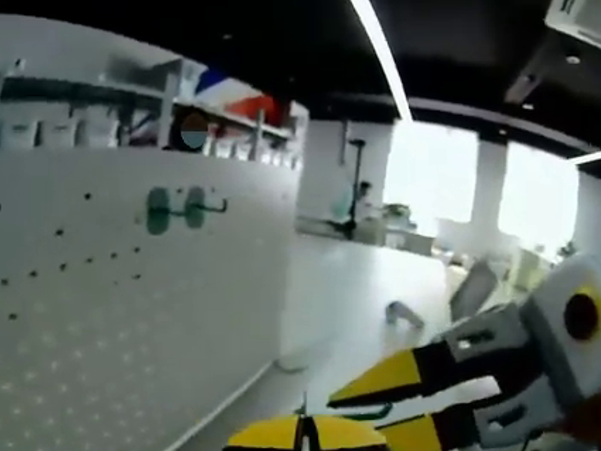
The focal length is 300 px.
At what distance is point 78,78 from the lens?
1498 mm

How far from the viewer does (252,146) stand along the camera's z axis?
11.795 feet

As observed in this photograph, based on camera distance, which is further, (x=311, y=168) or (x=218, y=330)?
(x=311, y=168)

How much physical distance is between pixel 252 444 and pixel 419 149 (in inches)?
226.21

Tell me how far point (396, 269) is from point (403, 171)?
4.197m

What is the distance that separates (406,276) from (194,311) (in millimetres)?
1157

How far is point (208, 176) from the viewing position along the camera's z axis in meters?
0.318

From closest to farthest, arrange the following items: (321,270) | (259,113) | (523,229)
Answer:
(321,270) < (259,113) < (523,229)

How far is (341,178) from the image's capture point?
5078 millimetres

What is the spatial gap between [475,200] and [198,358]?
18.590 ft

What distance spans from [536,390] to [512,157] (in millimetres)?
6030

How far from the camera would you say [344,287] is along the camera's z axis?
1066 mm

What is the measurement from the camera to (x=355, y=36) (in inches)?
117.24

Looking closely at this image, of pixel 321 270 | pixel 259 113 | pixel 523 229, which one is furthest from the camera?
pixel 523 229

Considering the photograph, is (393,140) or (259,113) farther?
(393,140)

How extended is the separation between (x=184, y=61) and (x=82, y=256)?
9.535 ft

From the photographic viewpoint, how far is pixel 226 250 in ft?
1.220

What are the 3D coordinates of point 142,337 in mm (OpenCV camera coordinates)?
(-159, 106, 255)

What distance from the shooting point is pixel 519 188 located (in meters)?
4.489

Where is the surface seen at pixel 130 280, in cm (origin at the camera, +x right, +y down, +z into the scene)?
(-15.5, 4.5, 23.9)

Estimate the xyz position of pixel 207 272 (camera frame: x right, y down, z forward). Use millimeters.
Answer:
(-110, 53, 341)

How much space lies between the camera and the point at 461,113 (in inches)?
181.02

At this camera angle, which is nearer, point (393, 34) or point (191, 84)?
point (191, 84)
